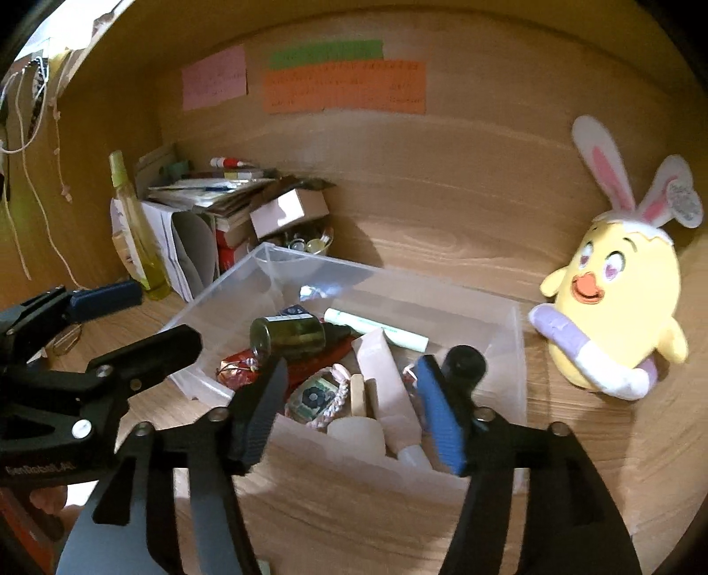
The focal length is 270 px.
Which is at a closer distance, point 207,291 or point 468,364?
point 468,364

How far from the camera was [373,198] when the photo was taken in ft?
1.059

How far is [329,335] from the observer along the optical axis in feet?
0.817

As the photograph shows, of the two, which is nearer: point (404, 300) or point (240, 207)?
point (404, 300)

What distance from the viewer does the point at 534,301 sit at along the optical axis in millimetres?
309

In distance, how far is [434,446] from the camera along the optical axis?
0.602 feet

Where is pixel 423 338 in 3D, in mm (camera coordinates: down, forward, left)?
(42, 249, -70)

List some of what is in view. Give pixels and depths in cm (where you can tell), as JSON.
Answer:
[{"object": "patterned pouch", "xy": [314, 398], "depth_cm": 20.3}, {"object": "clear plastic bin", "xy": [517, 354]}, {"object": "black cylinder", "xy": [465, 364], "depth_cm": 13.7}, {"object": "beige stick", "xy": [356, 400], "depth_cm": 19.2}, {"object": "dark green bottle", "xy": [288, 338], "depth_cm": 20.6}]

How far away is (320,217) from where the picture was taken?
0.334m

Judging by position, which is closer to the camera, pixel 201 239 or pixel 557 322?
pixel 557 322

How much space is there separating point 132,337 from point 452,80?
1.583 ft

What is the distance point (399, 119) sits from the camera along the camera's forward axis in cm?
25.5

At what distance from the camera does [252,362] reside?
20.5cm

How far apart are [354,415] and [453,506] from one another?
0.344ft

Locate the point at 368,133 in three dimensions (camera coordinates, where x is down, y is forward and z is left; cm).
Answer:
(-18.5, 27.7, -2.2)

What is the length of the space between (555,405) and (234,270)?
339 mm

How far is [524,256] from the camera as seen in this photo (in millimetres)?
286

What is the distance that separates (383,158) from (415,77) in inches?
4.20
